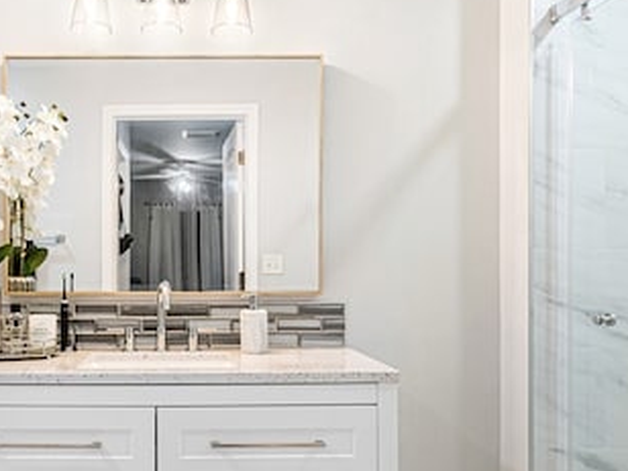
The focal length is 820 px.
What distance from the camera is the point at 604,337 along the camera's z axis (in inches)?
92.1

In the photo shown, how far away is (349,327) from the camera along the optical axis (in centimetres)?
270

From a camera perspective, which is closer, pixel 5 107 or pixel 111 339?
pixel 5 107

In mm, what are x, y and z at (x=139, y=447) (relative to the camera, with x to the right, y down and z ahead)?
(-420, 513, 1910)

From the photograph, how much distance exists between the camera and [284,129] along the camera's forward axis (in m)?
2.69

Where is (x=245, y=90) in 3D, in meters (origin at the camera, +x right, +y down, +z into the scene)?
(-0.23, -0.46, 2.68)

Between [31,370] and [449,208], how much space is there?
1.46 meters

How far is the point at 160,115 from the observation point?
2623mm

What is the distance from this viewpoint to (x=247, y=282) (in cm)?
264

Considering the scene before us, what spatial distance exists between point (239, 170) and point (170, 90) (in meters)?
0.34

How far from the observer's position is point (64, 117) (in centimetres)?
253

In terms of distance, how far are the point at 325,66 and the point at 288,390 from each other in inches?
47.3

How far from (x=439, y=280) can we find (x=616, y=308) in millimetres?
592

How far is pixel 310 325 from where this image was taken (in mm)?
2674

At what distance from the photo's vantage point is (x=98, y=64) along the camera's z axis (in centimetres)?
261

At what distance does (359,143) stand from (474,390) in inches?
34.8

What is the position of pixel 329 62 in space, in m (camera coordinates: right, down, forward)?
(0.04, -0.56, 2.75)

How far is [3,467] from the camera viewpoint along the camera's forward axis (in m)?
1.85

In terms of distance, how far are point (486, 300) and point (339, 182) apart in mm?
615
